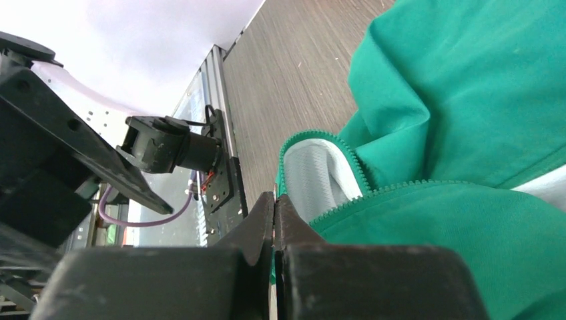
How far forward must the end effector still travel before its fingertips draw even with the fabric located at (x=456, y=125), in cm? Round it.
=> Around 5 cm
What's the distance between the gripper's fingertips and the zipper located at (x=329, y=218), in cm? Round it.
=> Around 3 cm
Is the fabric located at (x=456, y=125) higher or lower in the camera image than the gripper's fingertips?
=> Higher
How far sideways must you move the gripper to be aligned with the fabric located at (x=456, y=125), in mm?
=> Right by 114 mm
